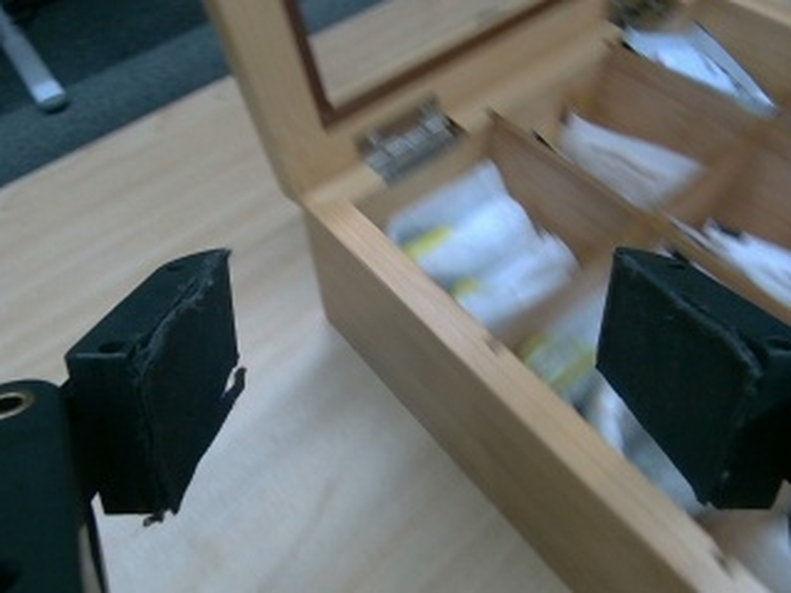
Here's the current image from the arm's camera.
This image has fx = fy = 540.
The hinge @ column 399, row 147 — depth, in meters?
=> Roughly 0.192 meters.
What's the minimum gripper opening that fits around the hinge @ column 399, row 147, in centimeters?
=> Roughly 1.7 centimeters.
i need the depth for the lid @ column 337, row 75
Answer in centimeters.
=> Roughly 34.1 centimeters.
